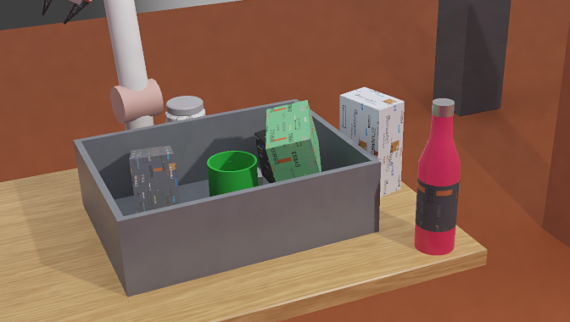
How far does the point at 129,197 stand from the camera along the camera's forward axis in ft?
4.51

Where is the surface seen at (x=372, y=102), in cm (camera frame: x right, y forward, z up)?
(14.3, 131.1, 9.4)

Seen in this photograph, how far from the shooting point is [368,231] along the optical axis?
124.8cm

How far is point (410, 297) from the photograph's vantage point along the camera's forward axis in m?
2.46

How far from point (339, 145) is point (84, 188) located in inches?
16.47

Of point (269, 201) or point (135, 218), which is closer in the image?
point (135, 218)

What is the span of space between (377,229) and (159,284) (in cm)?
35.2

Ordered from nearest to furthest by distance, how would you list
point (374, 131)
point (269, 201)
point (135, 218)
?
point (135, 218), point (269, 201), point (374, 131)

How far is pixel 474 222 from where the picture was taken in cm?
286.8

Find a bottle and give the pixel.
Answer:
(438, 185)

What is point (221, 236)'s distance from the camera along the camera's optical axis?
113.8 cm

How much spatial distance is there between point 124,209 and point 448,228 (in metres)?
0.53

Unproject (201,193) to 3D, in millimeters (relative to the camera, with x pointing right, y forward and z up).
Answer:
(-143, 1381, -56)

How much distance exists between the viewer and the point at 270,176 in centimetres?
139.6

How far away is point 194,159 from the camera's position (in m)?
1.40

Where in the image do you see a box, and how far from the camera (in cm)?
(292, 141), 117.6 cm

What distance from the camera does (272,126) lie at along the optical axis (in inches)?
48.50

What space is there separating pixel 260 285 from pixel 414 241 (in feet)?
0.82

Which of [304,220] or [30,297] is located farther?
[304,220]
